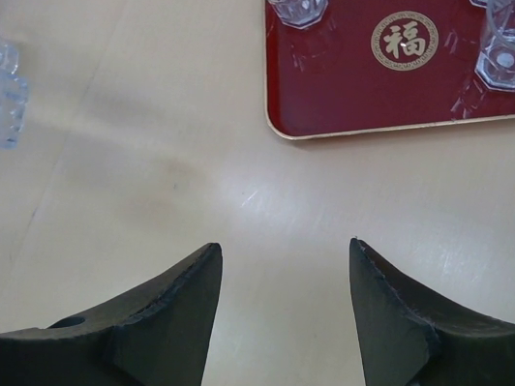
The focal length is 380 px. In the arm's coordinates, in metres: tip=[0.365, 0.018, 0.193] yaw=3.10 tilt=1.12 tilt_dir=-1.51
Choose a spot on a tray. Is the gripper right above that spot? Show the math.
Tray: pixel (374, 92)
Spot straight below the gripper: (334, 271)
Offset right in the image ≈ 0.039 m
Offset up in the image ≈ 0.147 m
Image right, in the arm's axes = (cos(yaw), sin(yaw)) = (cos(3.10), sin(3.10)) = (-0.999, 0.042)
Image up, in the arm's axes = (-sin(yaw), cos(yaw)) = (-0.042, -0.999)
Move = offset right * image right + offset up * image up = 0.039 * (-0.999, 0.042) + 0.147 * (-0.042, -0.999) = (-0.045, -0.145) m
Target = tip + move = (0.365, 0.018) + (-0.045, -0.145) = (0.320, -0.127) m
Length of the move = sqrt((-0.045)^2 + (-0.145)^2) = 0.152 m
Lined up (within 0.02 m)? 0.152 >= 0.02, so no
